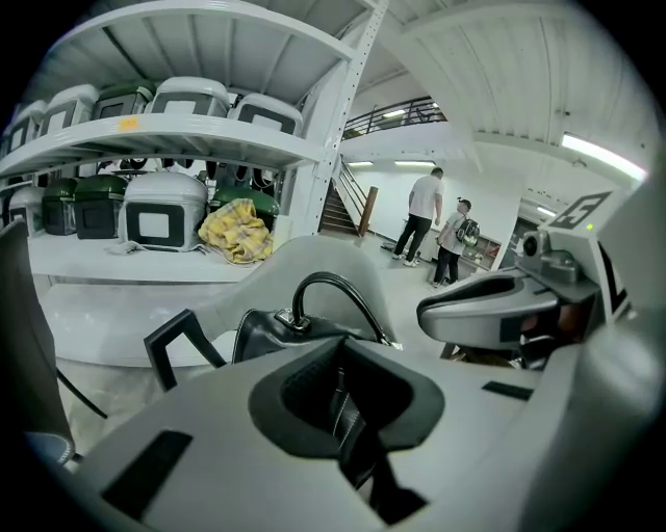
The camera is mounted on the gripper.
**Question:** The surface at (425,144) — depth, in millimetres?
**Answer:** 2962 millimetres

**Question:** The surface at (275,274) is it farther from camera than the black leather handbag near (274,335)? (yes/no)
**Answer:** yes

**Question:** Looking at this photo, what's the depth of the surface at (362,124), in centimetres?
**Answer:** 375.4 centimetres

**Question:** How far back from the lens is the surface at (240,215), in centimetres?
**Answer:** 49.9 centimetres

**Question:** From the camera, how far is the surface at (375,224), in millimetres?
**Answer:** 4472 millimetres

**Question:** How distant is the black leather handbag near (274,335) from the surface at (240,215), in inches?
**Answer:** 19.5 inches

